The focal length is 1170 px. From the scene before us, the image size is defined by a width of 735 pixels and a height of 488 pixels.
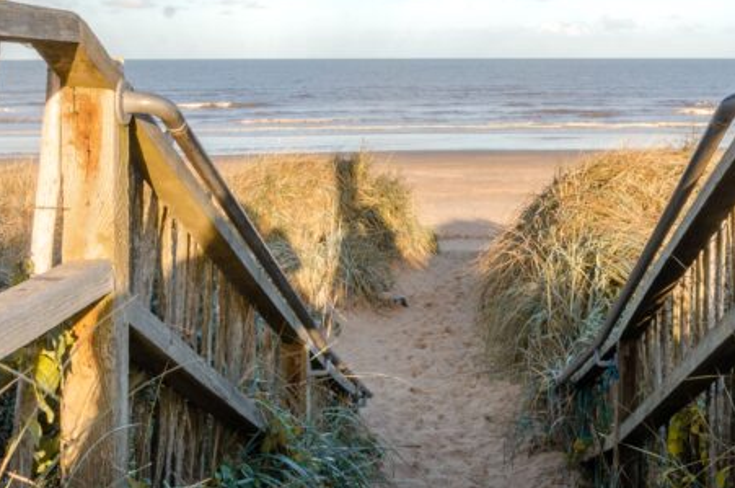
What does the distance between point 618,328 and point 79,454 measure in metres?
2.91

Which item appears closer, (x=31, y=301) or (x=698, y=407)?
(x=31, y=301)

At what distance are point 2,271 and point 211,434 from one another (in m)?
1.96

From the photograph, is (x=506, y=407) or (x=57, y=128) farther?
(x=506, y=407)

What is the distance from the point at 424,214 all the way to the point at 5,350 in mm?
13171

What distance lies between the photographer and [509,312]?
8.48 meters

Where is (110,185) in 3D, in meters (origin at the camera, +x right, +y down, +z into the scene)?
(-0.65, -0.15, 3.10)

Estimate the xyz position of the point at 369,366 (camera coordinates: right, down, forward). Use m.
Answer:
(0.03, 0.92, 9.02)

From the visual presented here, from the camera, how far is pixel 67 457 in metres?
3.04

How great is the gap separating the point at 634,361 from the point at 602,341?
18 cm

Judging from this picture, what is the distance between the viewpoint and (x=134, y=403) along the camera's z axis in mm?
3629

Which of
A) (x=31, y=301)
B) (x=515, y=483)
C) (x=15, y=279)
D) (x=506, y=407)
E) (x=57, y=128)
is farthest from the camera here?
(x=506, y=407)

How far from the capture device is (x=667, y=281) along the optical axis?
15.8 feet

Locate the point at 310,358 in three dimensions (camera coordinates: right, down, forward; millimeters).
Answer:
(-264, 545, 5776)

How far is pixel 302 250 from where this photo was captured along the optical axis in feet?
32.5

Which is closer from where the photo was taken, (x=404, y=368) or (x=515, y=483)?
(x=515, y=483)

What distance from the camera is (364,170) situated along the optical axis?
1180cm

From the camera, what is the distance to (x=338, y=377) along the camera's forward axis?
6.12 m

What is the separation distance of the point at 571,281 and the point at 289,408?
283cm

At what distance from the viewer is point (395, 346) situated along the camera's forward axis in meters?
9.42

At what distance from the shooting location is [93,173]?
308cm

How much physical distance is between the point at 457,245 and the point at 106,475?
403 inches

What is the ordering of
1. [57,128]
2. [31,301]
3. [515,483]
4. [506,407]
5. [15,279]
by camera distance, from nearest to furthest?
[31,301], [57,128], [15,279], [515,483], [506,407]
